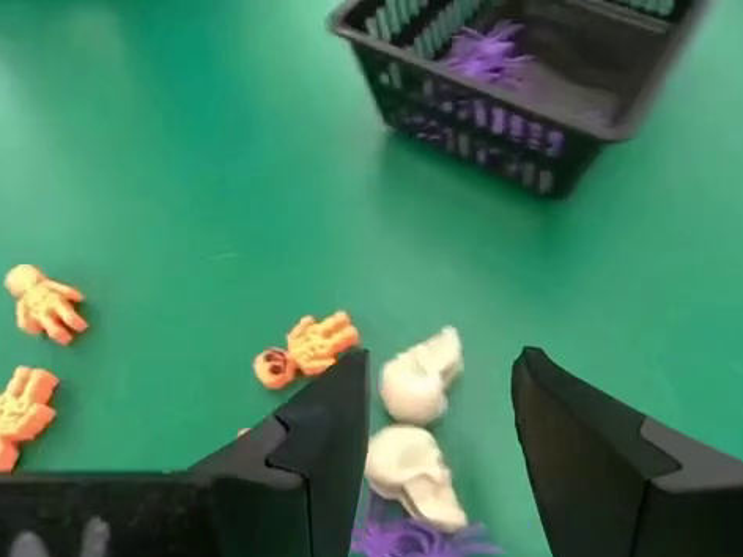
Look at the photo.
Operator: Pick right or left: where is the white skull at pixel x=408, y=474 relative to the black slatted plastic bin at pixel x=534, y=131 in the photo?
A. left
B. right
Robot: A.
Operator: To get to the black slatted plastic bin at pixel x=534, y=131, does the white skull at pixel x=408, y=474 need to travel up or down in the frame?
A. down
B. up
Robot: B.
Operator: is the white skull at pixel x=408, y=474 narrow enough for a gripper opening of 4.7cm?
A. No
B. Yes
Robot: B.
